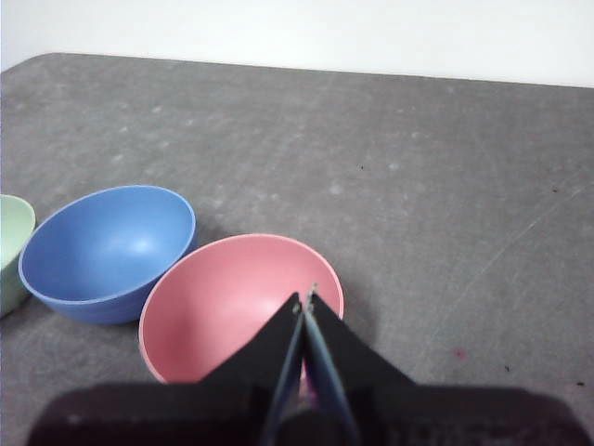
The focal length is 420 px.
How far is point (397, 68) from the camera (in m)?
0.738
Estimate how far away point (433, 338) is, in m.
0.360
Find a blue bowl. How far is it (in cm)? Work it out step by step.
Pixel: (107, 245)
Edge pixels: (59, 312), (151, 186)
Span in pixels = sqrt((151 - 59)**2 + (312 - 186)**2) = 156 px
Physical span ~ 14.7 cm
Depth = focal length * physical span / span in pixels = 420 * 14.7 / 156 = 39.6 cm
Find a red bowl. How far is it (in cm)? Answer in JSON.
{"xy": [227, 311], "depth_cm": 37.3}
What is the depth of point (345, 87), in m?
0.718
